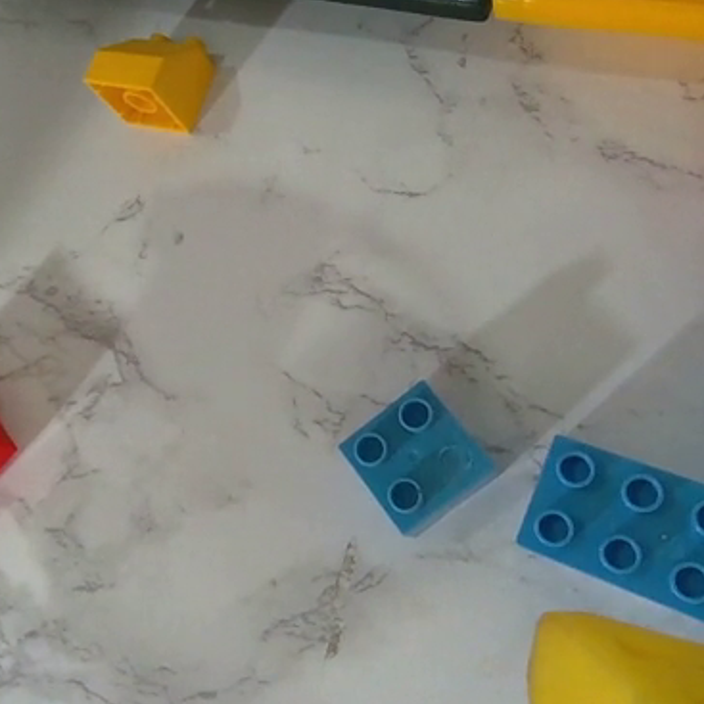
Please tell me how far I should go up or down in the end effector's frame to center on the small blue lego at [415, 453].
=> down: 4.1 cm
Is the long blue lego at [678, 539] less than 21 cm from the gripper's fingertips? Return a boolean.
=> true
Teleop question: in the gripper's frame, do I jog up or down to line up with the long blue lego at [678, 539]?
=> down
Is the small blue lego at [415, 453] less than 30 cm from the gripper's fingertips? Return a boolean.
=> true
